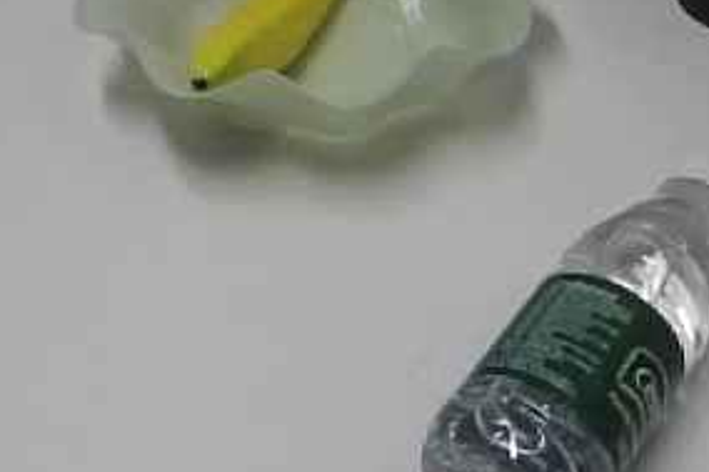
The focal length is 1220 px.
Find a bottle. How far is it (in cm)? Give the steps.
Location: (530, 450)
Edge pixels: (527, 305), (671, 401)
Span in the image = sqrt((671 - 527)^2 + (401 - 305)^2) = 173 px
Real span ≈ 5.5 cm
Distance = focal length * real span / span in the image = 1220 * 5.5 / 173 = 38.8 cm
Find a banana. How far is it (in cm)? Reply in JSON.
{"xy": [273, 21], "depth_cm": 54.3}
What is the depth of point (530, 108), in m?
0.555
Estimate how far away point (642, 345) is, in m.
0.392
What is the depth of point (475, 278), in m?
0.485
